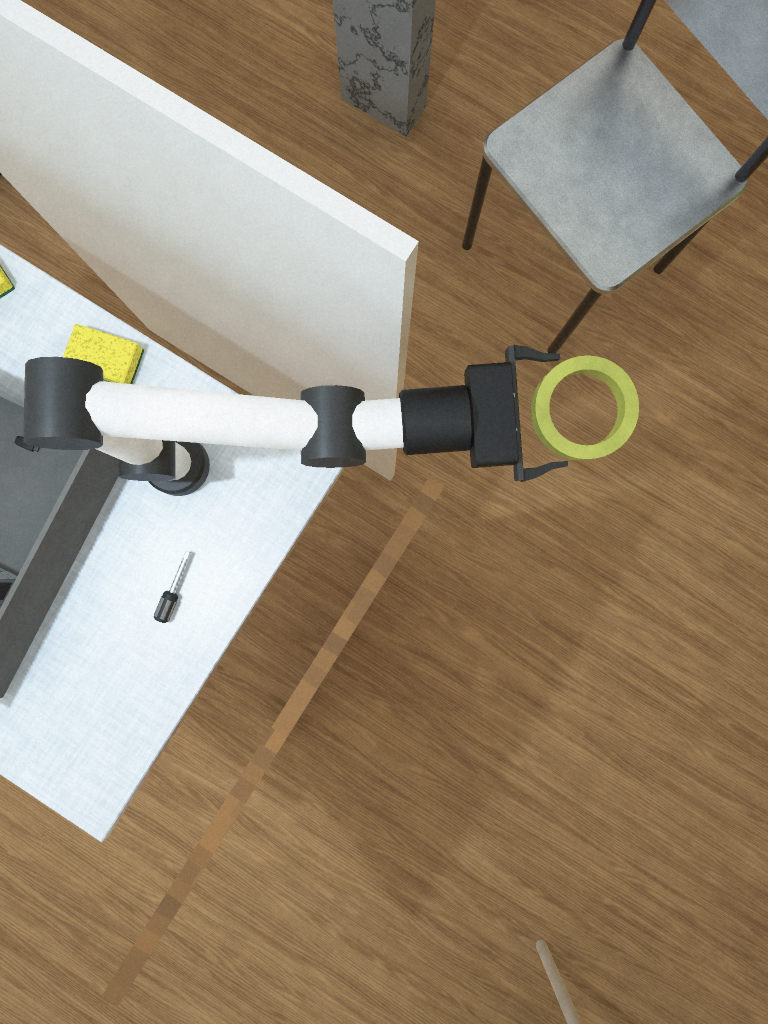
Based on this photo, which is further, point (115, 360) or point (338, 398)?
point (115, 360)

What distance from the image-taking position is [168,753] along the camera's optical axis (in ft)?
6.089

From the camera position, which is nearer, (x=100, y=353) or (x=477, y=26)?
(x=100, y=353)

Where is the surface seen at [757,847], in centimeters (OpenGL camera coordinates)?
(96.6, -86.8, -183.5)

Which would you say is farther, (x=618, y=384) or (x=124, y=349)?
(x=124, y=349)

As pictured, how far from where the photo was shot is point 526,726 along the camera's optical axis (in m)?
1.862

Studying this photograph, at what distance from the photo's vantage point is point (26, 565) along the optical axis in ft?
2.889

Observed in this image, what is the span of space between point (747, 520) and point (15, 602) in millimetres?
1770

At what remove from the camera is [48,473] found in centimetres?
100.9

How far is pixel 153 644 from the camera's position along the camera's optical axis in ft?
3.249

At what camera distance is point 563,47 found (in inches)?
80.11

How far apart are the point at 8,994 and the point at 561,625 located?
1702 mm

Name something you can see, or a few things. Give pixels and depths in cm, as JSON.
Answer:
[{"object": "screwdriver", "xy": [170, 595], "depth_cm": 97.5}, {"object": "sponge", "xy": [105, 353], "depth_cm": 99.6}]

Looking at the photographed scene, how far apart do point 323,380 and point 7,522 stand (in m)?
0.535

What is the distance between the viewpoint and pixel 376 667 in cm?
187.6

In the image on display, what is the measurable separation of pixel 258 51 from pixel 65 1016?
2.648 metres

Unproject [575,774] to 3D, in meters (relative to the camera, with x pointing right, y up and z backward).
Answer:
(0.500, -0.685, -1.851)

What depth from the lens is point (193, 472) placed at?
3.205 feet
